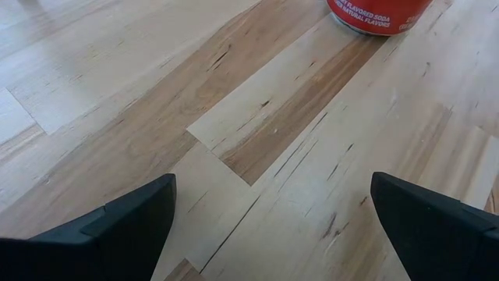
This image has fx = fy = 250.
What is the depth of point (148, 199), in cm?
8.2
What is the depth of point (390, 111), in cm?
14.5
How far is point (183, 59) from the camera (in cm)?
15.3
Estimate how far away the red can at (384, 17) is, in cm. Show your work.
Actual size ~ 5.0 cm
Endpoints: (337, 17), (419, 17)
Size in pixels = 419 - 337 = 82 px
Depth = focal length * actual size / size in pixels = 250 * 5.0 / 82 = 15.2 cm
